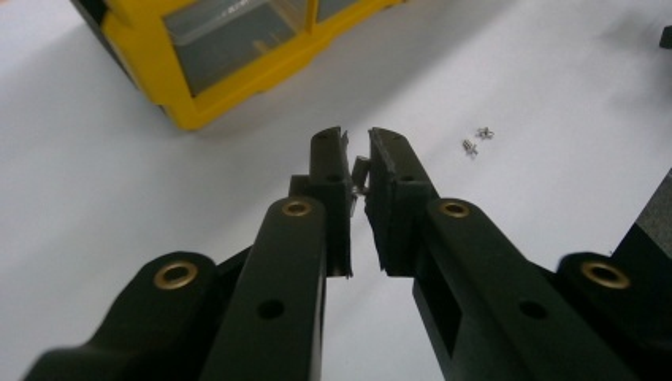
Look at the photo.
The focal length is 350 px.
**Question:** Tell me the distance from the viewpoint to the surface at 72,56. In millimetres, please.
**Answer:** 281 millimetres.

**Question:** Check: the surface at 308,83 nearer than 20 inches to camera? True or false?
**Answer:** True.

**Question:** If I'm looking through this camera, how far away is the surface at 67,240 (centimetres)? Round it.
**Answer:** 23 centimetres.

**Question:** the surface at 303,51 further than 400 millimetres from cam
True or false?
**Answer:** False.

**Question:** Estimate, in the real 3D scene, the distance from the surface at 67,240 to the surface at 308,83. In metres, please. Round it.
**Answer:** 0.22 metres.

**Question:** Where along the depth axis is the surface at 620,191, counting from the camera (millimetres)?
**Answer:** 324 millimetres.

